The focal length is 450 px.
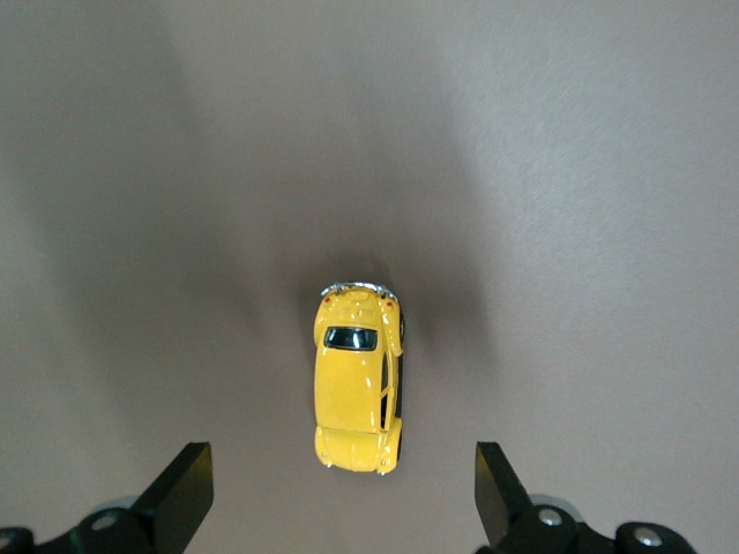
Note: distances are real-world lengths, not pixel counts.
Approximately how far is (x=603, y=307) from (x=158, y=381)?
26.3 centimetres

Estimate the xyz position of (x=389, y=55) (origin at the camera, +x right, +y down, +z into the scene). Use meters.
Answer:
(0.008, -0.109, 0.214)

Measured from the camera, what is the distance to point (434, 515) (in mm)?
269

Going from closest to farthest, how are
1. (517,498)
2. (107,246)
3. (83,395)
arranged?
(517,498) → (107,246) → (83,395)

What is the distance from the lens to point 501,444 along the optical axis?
0.25 metres

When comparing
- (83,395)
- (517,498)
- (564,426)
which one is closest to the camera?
(517,498)

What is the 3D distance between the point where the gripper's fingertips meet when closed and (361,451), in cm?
7.7

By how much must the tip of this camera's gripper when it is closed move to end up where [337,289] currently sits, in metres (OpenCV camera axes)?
(-0.008, -0.059, 0.069)

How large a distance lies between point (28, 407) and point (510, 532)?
34.0 cm

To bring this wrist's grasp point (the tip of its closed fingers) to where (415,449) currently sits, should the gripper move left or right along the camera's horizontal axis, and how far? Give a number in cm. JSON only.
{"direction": "right", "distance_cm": 3.5}

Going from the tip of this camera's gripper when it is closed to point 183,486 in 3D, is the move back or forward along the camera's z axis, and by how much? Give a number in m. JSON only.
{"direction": "back", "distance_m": 0.036}

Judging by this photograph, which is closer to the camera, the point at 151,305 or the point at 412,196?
the point at 412,196

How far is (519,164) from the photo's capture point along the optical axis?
21.6cm

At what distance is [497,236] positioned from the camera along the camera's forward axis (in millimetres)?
225

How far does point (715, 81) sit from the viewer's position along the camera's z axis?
19.4 centimetres

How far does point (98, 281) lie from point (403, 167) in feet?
0.65

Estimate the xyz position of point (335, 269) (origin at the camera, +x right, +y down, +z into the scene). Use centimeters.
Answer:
(-2.1, -0.7, 24.4)

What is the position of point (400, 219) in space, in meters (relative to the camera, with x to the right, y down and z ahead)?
(0.014, -0.032, 0.232)

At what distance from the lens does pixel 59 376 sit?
0.967ft

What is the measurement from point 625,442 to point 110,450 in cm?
32.2

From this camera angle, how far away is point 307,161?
233 mm

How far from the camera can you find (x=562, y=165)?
0.697 ft

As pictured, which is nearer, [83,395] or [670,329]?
[670,329]

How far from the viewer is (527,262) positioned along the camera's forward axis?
0.23 meters

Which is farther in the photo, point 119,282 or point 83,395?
point 83,395

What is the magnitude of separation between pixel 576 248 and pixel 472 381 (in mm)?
88

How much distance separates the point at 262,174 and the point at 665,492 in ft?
0.91
